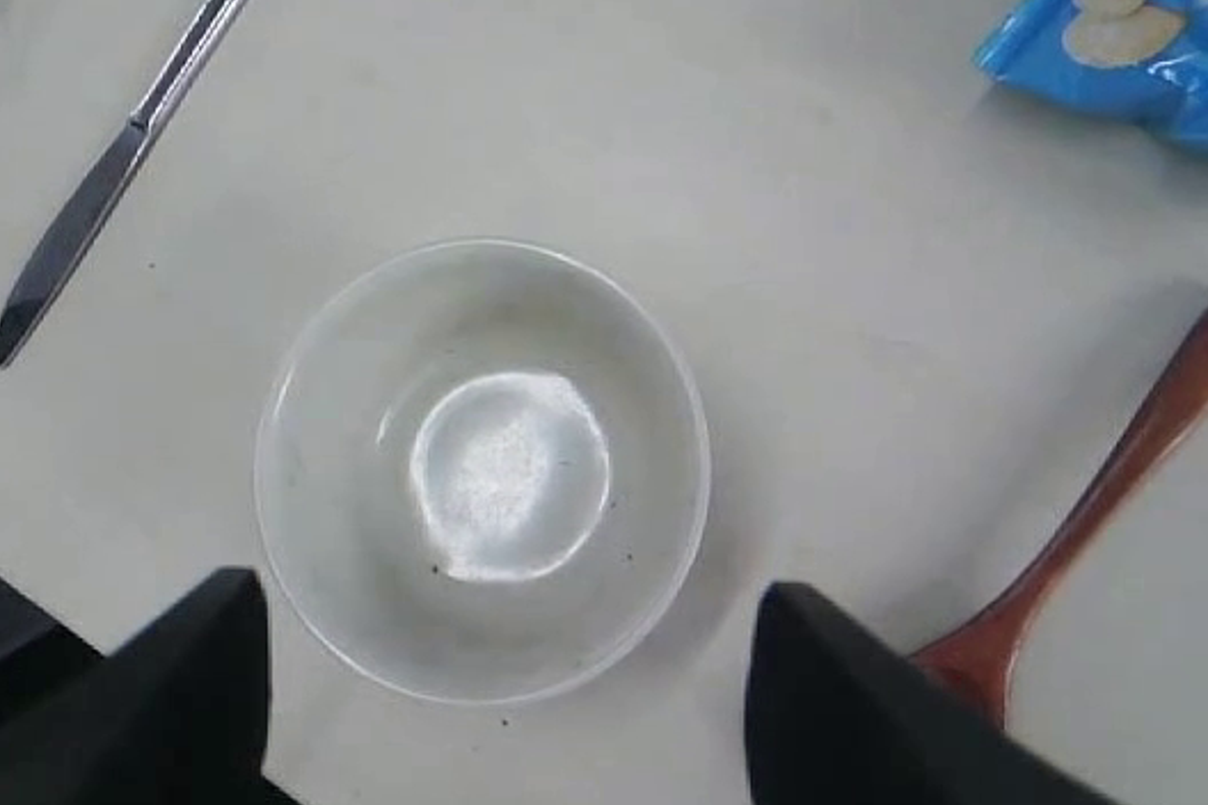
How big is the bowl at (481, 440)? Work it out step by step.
True size ≈ 12.5 cm
Opposite edges: (482, 241), (482, 703)
Size in pixels = 703 - 241 = 462 px
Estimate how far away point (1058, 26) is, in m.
0.315
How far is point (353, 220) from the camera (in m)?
0.383
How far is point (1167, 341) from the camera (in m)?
0.319
